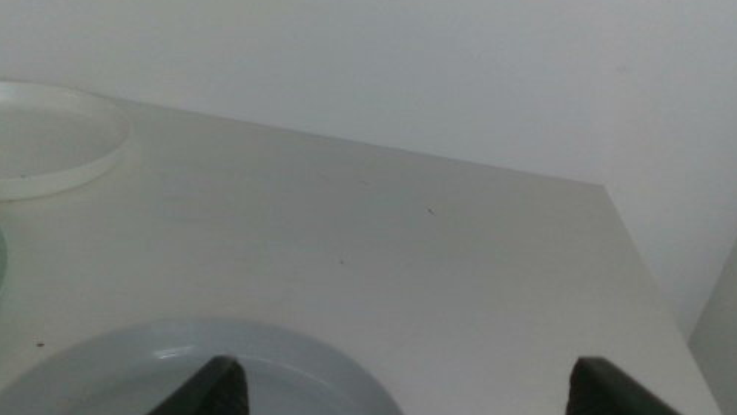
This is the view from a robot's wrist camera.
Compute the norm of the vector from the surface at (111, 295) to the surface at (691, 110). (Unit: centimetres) 51.8 cm.
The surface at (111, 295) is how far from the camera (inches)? 14.9 in.
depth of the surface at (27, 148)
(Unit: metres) 0.528 m.
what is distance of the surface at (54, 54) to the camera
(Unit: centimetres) 64.4 cm.
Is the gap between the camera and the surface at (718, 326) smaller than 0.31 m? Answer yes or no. No.
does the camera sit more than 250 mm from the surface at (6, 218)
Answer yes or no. Yes.
